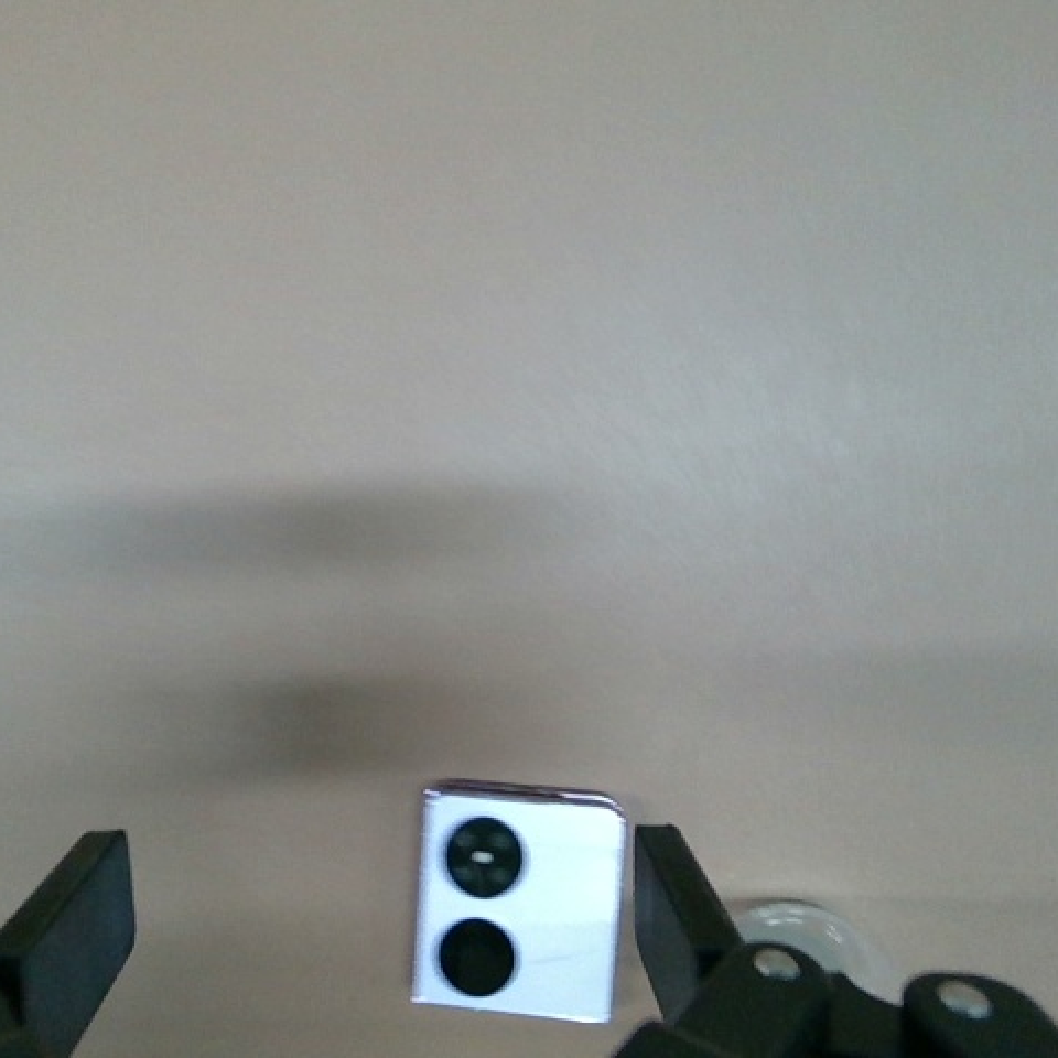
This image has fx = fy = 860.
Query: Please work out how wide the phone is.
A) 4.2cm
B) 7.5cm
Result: B
